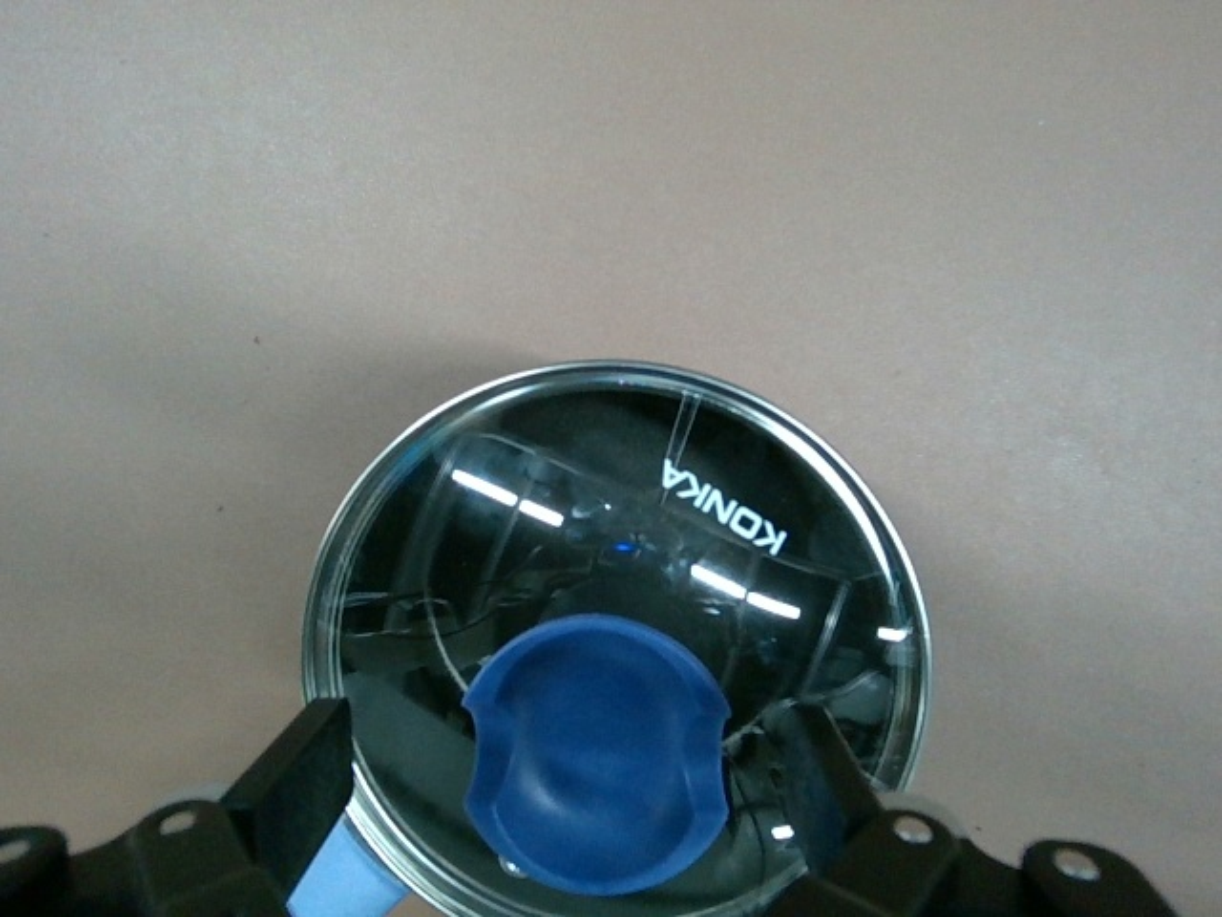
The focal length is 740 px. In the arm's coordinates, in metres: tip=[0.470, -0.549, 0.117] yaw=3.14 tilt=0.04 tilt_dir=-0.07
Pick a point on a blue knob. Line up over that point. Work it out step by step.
Blue knob: at (598, 755)
Spot straight below the gripper: (570, 746)
Error right in the image ~ 0.007 m
Error up in the image ~ 0.001 m
Image right, in the arm's axes = (cos(yaw), sin(yaw)) = (cos(3.14), sin(3.14)) = (-1.000, 0.002)
Image up, in the arm's axes = (-sin(yaw), cos(yaw)) = (-0.002, -1.000)
Move = error right * image right + error up * image up = 0.007 * (-1.000, 0.002) + 0.001 * (-0.002, -1.000) = (-0.007, -0.001) m
Target = tip + move = (0.470, -0.549) + (-0.007, -0.001) = (0.463, -0.550) m
Distance to move = sqrt((-0.007)**2 + (-0.001)**2) = 0.007 m
Lined up already (within 0.02 m)? 0.007 < 0.02, so yes
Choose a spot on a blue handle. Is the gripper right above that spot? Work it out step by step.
Blue handle: at (344, 881)
Spot straight below the gripper: (570, 746)
Error right in the image ~ -0.074 m
Error up in the image ~ -0.063 m
Image right, in the arm's axes = (cos(yaw), sin(yaw)) = (cos(3.14), sin(3.14)) = (-1.000, 0.002)
Image up, in the arm's axes = (-sin(yaw), cos(yaw)) = (-0.002, -1.000)
Move = error right * image right + error up * image up = -0.074 * (-1.000, 0.002) + (-0.063) * (-0.002, -1.000) = (0.074, 0.063) m
Target = tip + move = (0.470, -0.549) + (0.074, 0.063) = (0.544, -0.486) m
Distance to move = sqrt(0.074**2 + 0.063**2) = 0.097 m
Lined up (within 0.02 m)? 0.097 >= 0.02, so no
